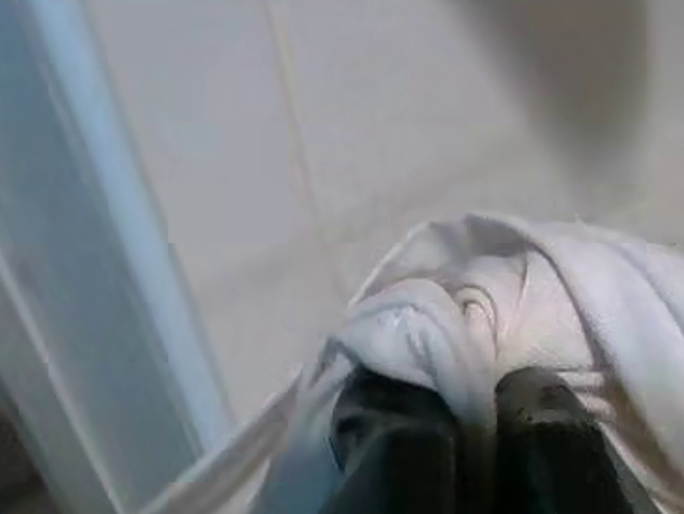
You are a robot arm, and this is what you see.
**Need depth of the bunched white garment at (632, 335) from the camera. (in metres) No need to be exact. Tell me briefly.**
0.09 m, roughly.

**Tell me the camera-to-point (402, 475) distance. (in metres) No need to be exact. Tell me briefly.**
Depth: 0.07 m.

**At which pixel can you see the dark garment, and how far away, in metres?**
I can't see the dark garment here.

